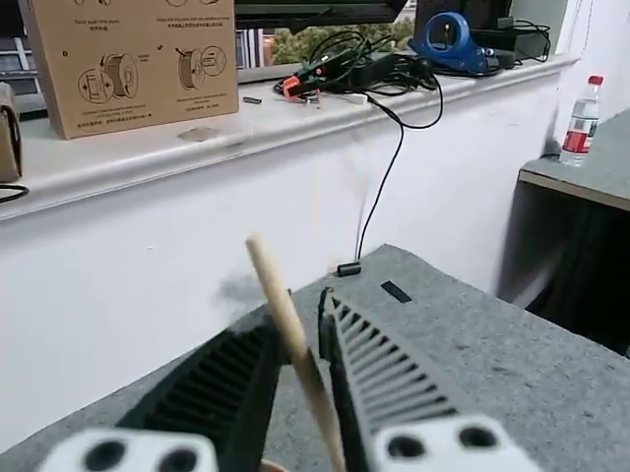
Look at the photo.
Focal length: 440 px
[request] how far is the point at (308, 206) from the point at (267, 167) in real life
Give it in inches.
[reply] 3.8 inches
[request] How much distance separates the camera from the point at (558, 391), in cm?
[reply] 49.4 centimetres
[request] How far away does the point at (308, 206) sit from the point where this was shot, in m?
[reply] 0.601 metres
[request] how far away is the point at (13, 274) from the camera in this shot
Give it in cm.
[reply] 37.9 centimetres
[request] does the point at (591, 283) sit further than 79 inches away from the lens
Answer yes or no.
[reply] no
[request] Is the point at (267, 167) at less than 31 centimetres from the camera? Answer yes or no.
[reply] no
